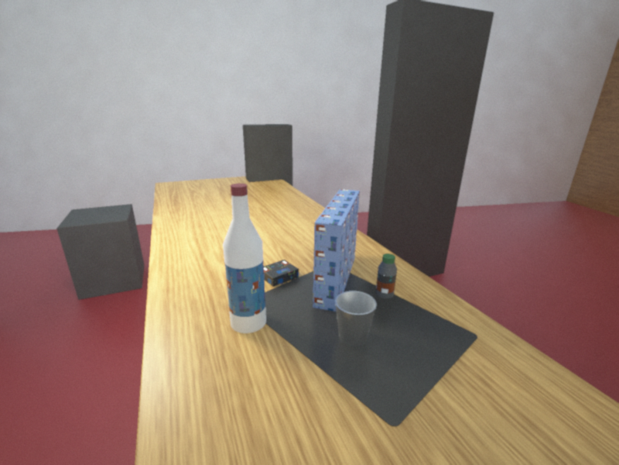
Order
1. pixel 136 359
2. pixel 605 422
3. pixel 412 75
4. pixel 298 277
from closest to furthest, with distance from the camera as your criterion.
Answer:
pixel 605 422
pixel 298 277
pixel 136 359
pixel 412 75

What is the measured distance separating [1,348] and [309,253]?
5.084ft

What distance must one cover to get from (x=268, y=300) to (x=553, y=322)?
5.570 ft

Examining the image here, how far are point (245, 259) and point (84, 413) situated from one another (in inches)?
42.96

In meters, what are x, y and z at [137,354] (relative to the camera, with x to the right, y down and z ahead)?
(-0.774, 0.548, 1.449)

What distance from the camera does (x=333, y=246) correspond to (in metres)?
0.677

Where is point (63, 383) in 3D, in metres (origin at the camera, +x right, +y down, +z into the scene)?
(-0.993, 0.607, 1.298)

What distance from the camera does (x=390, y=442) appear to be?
1.496 feet

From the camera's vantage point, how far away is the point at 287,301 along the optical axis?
0.770m

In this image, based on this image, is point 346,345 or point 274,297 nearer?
point 346,345

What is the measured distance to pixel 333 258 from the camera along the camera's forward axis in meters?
0.688

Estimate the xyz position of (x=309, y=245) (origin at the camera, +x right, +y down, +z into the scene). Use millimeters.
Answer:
(1, 43, 1077)

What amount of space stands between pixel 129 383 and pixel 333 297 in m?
1.076

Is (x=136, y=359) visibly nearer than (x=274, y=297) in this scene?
No

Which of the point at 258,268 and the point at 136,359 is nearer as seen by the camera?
the point at 258,268

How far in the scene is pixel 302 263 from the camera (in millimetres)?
958

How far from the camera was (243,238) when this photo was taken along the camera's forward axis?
1.954 ft

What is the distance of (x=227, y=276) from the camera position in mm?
632

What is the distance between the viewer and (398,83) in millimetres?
1539

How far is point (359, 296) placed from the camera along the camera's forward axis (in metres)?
0.658

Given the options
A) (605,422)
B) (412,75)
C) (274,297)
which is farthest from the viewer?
(412,75)

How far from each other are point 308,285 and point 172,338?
0.340 m

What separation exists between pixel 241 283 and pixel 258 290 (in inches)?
1.54
